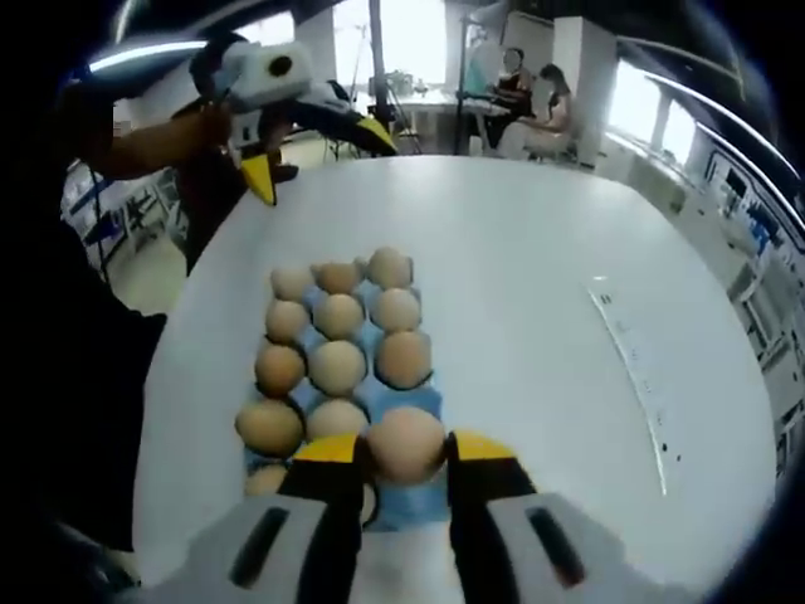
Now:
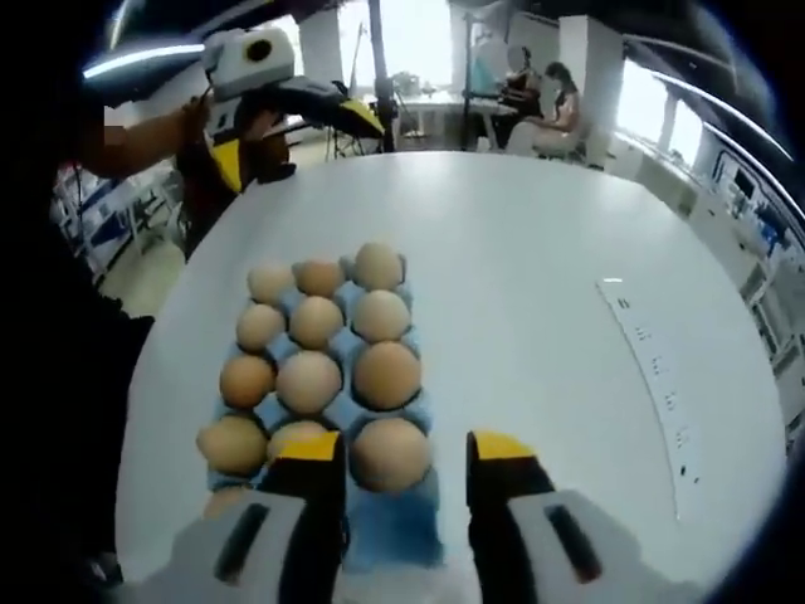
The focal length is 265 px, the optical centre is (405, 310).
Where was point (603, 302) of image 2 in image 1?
[587, 298]
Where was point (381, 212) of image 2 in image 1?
[385, 216]
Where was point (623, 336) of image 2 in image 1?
[604, 328]
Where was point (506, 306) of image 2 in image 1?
[499, 301]
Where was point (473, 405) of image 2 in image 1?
[474, 385]
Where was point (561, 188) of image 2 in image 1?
[551, 191]
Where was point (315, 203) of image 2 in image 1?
[321, 206]
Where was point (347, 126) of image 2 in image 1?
[363, 143]
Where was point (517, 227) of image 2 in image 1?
[509, 230]
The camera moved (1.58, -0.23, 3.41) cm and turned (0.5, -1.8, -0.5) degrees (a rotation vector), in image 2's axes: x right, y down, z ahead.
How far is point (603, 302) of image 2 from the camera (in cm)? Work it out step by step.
Same point in image 1: (587, 298)
Lens distortion: too large to triangulate
Estimated depth ≈ 22.9 cm
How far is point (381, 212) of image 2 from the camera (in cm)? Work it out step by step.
Same point in image 1: (385, 216)
Lens distortion: small
With the camera's turn undone = (385, 216) rotated by (-0.5, 1.8, 0.5) degrees = (394, 219)
Disparity in x = 394 - 381 = 13 px
Pixels from centre = 394 - 405 = -11 px
Depth = (focal length * move right - pixels from centre * move ahead) / disparity = (265 * 1.58 - (-11) * 3.41) / 13 = (418.7 - (-37.51)) / 13 = 456.21 / 13 = 35.1 cm
